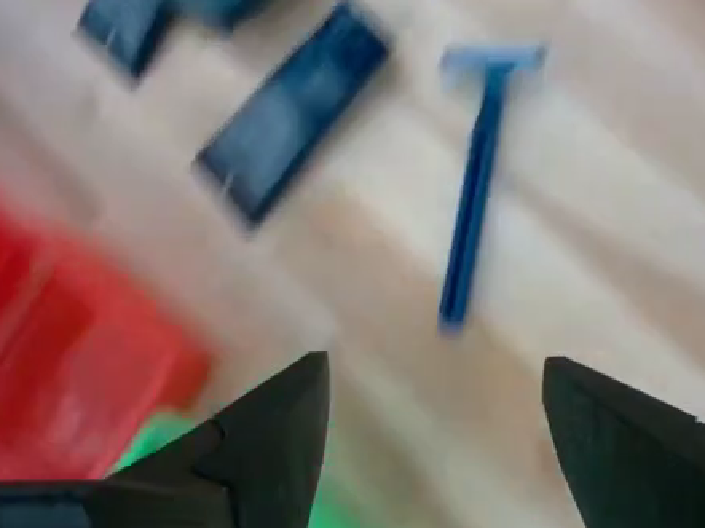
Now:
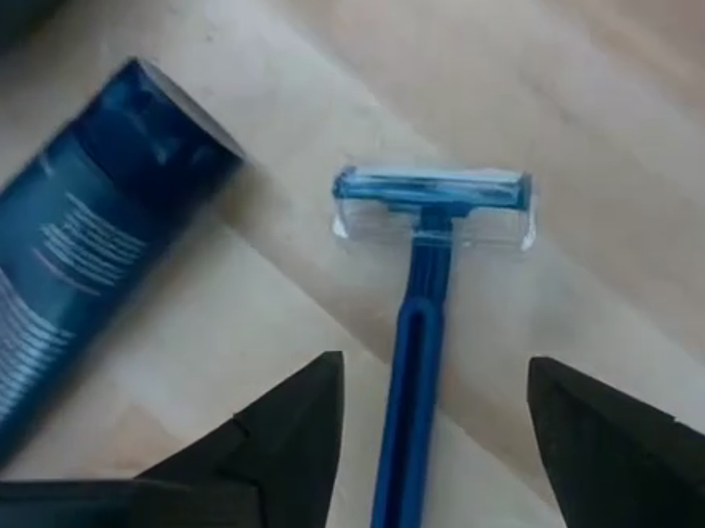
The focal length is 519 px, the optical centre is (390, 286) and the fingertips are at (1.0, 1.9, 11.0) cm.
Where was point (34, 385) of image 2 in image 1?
[285, 170]
